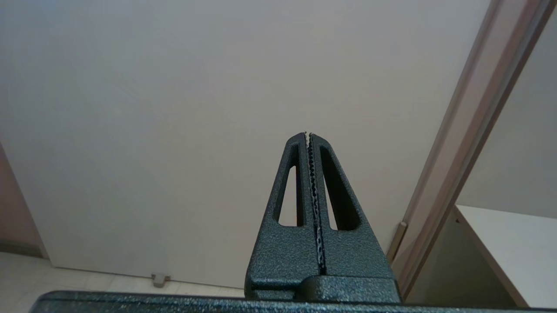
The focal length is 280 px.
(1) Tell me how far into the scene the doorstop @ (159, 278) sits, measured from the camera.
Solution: 77.1 centimeters.
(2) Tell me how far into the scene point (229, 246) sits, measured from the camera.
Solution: 70.4 centimeters.
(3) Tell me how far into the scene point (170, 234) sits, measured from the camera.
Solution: 70.4 centimeters.
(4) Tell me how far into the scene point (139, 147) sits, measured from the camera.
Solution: 59.1 centimeters.
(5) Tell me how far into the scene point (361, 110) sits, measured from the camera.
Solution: 50.8 centimeters.
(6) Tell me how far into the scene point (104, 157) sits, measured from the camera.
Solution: 61.3 centimeters.
